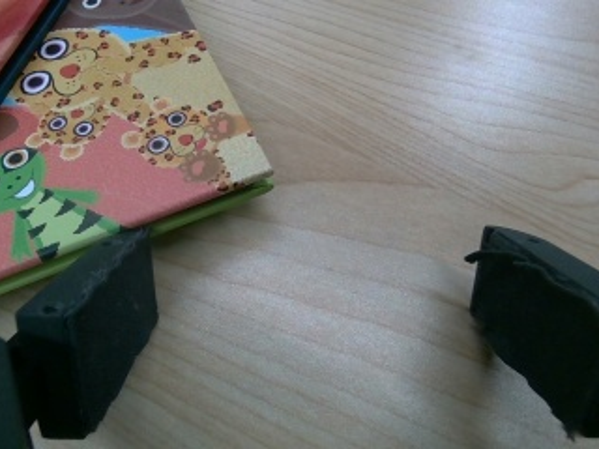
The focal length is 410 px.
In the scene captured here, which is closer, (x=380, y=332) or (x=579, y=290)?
(x=579, y=290)

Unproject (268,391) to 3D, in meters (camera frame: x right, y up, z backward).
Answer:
(-0.007, -0.039, -0.093)

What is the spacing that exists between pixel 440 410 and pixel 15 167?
0.115 metres

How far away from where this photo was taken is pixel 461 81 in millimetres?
141

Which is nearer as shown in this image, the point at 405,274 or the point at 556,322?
the point at 556,322

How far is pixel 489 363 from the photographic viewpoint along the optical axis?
0.098 meters

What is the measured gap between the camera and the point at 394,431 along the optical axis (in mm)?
91

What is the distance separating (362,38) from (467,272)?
9.4 centimetres

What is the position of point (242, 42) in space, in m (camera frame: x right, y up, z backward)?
(-0.021, 0.067, -0.148)

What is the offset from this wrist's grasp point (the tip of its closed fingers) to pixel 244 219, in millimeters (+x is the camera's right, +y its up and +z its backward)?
(-19, 8, -1)

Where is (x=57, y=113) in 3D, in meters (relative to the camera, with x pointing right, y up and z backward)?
(-0.063, 0.029, -0.103)

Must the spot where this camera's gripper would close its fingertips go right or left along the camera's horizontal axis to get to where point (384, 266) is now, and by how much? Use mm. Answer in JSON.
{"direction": "right", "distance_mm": 19}

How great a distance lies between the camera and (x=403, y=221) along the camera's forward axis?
115 millimetres

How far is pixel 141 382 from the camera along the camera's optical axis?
9.3 centimetres

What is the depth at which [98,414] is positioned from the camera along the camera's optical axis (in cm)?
6.3

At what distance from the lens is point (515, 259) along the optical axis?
3.04 inches

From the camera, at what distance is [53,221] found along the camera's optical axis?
3.48 inches

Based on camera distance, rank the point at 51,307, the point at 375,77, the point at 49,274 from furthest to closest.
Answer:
the point at 375,77, the point at 49,274, the point at 51,307

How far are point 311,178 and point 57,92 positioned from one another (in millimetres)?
74

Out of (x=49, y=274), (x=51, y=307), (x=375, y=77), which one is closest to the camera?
(x=51, y=307)

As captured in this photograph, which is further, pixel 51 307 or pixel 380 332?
pixel 380 332

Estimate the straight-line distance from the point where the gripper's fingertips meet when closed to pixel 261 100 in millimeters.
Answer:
55

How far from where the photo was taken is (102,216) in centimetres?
9.0

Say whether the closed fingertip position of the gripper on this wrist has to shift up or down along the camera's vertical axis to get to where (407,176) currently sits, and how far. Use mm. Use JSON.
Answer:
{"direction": "up", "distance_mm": 21}

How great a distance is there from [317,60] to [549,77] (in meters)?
0.080

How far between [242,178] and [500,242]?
0.187 feet
